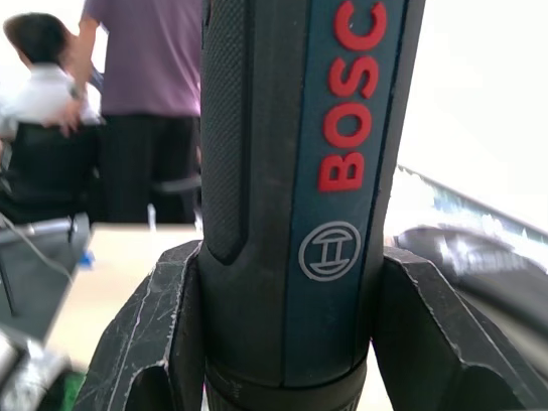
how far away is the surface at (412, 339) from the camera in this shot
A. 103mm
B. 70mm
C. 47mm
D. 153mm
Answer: B.
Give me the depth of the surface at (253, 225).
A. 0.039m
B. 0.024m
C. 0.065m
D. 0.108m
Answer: C.
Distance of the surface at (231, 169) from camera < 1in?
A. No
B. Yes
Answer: A.
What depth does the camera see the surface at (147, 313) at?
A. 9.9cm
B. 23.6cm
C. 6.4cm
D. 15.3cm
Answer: C.
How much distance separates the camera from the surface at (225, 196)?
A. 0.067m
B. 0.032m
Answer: A.
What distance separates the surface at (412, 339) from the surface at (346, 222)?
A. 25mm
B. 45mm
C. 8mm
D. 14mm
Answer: A.
